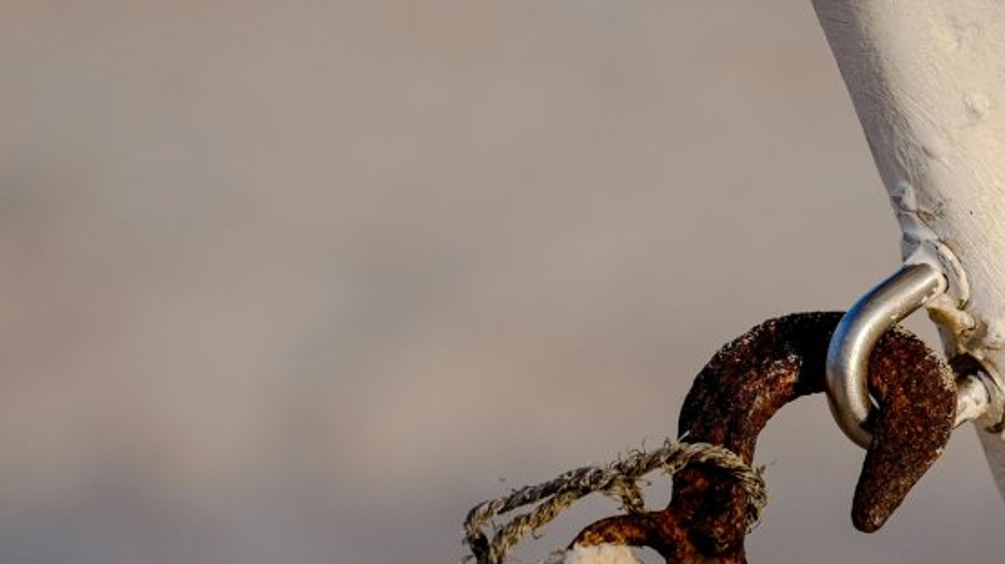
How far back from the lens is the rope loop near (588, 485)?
534mm

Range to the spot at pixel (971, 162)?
564mm

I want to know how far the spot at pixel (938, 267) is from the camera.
565mm

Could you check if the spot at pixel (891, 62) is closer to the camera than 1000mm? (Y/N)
Y

